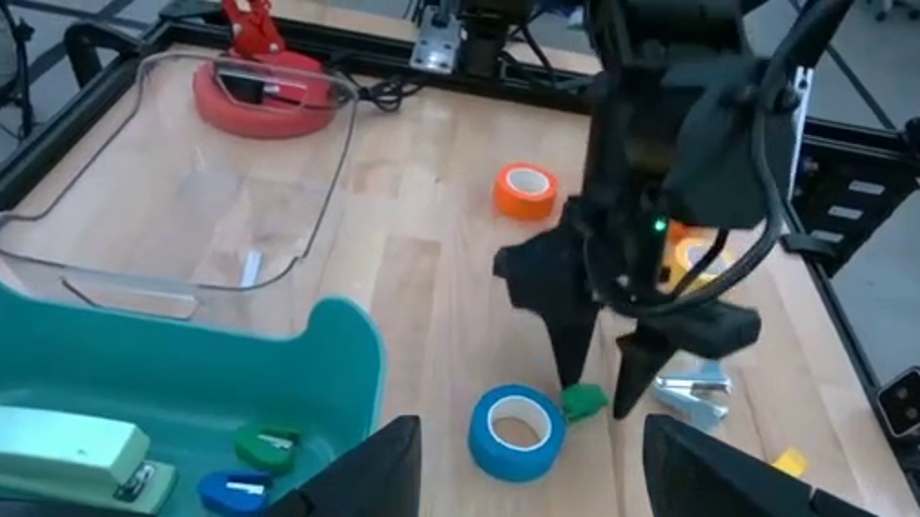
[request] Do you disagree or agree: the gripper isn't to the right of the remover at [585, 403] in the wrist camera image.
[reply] Agree.
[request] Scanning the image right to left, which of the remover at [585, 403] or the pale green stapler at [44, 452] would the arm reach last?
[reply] The pale green stapler.
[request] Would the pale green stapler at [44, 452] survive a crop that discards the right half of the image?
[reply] Yes.
